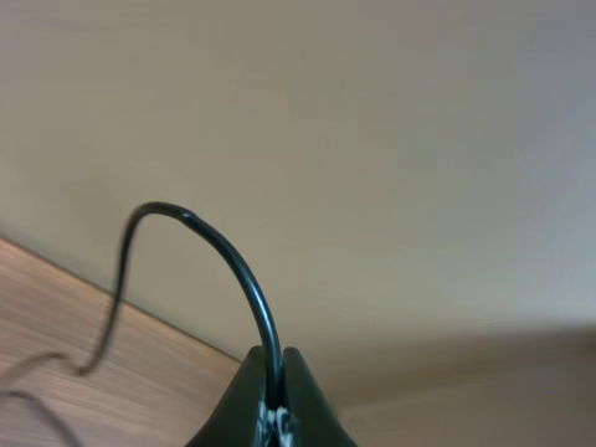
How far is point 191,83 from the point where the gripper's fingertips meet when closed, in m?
0.335

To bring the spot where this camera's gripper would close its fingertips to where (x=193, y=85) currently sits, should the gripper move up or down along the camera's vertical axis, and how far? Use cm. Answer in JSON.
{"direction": "up", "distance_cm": 16.4}

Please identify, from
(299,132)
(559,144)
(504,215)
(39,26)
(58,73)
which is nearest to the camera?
(39,26)

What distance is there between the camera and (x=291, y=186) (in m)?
0.482

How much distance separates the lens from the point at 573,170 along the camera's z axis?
514 mm

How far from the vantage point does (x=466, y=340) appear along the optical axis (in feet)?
2.756

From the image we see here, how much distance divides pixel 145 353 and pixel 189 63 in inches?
18.30

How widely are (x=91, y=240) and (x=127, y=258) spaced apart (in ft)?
0.182

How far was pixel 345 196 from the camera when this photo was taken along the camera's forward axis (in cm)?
50.6

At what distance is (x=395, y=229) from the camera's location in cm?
56.2

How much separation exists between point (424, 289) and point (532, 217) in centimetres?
19.9

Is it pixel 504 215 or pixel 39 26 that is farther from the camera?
pixel 504 215

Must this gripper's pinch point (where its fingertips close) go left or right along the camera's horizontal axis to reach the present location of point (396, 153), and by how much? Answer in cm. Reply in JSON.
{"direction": "right", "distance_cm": 11.7}

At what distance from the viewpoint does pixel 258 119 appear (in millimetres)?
408

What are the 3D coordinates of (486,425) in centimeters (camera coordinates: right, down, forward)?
(41.8, 45.0, 90.8)

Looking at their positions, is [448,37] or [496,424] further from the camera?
[496,424]

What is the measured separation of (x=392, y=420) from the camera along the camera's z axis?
1022 mm

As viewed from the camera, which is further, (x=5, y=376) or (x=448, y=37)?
(x=5, y=376)

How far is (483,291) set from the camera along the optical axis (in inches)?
27.59

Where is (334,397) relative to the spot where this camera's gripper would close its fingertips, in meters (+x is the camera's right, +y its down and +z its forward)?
(0.098, 0.413, 0.938)

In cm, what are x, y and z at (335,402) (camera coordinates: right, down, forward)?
(9.9, 47.5, 106.6)

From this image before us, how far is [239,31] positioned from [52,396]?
0.473 metres

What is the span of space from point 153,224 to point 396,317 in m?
0.466

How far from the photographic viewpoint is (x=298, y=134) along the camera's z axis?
427mm

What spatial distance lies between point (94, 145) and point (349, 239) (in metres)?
0.339

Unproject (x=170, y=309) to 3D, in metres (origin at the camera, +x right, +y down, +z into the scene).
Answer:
(-0.215, 0.146, 0.669)

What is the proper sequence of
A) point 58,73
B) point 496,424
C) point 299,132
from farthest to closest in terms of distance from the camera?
1. point 496,424
2. point 299,132
3. point 58,73
